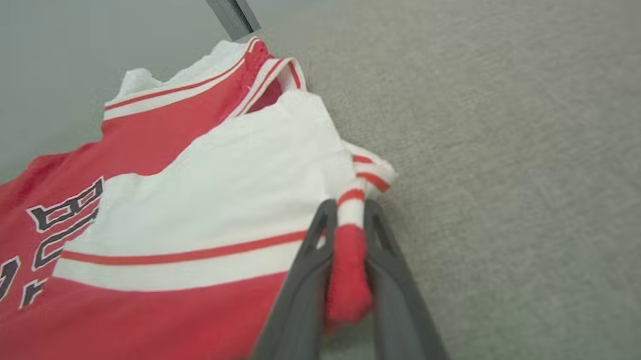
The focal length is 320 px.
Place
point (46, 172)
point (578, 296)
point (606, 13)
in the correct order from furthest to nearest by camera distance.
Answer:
point (46, 172), point (606, 13), point (578, 296)

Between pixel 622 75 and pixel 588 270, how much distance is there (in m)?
0.096

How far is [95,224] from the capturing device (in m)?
0.183

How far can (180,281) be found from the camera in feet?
0.446

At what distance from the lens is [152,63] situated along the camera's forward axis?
2.264 ft

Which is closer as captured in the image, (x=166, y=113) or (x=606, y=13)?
(x=606, y=13)

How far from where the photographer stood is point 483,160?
0.124 metres

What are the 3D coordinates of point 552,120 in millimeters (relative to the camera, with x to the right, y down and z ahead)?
(97, -26, 122)

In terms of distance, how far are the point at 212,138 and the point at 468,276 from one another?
0.511ft

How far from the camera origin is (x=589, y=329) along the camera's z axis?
7.9 cm

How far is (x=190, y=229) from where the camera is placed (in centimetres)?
15.4

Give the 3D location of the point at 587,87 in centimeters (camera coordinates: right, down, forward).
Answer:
(11.7, -4.1, 12.5)

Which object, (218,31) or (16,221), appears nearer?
(16,221)

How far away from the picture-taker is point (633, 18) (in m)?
0.140

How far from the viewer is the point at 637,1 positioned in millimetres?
148

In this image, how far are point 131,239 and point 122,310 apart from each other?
3.9cm
